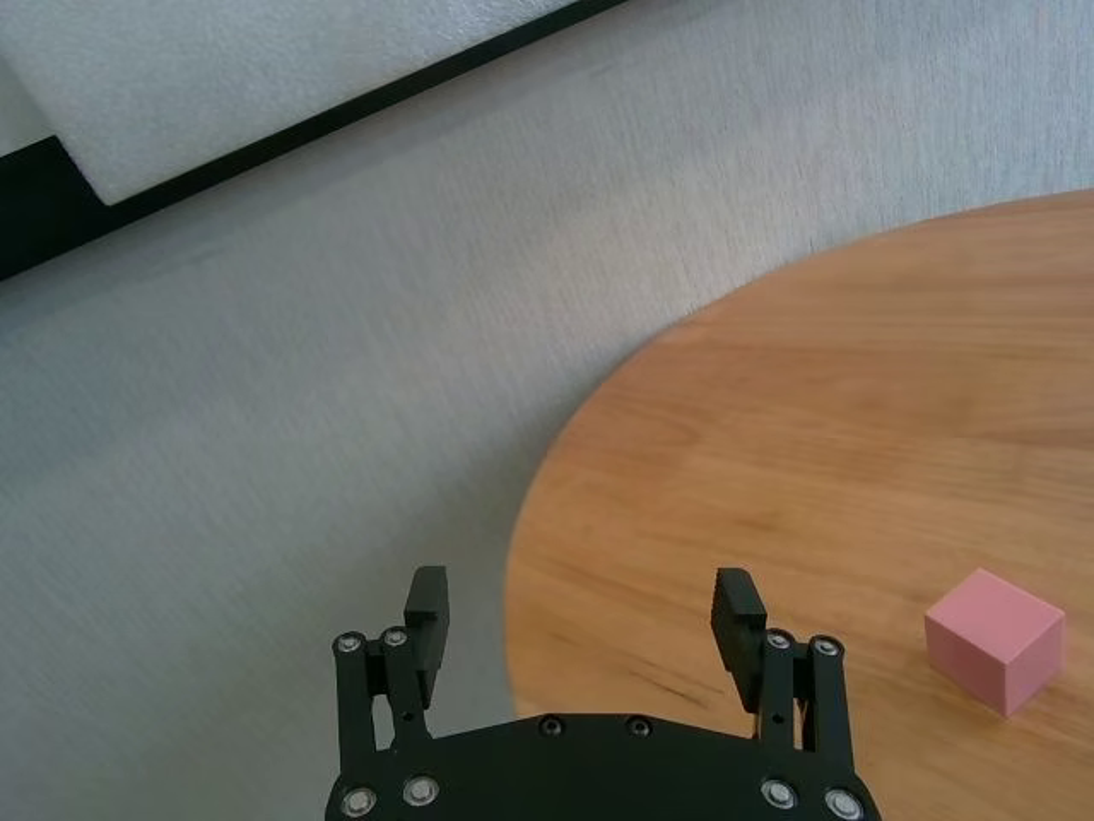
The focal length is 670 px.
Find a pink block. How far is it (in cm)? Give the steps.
Location: (994, 633)
Edge pixels: (962, 687), (1026, 592)
Size in pixels = sqrt((1026 - 962)**2 + (687 - 592)**2) = 115 px
Actual size ~ 4.1 cm
Distance from the camera = focal length * actual size / size in pixels = 670 * 4.1 / 115 = 23.9 cm
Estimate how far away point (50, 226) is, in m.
0.375
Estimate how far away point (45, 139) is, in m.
0.360
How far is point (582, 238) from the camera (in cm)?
51.3
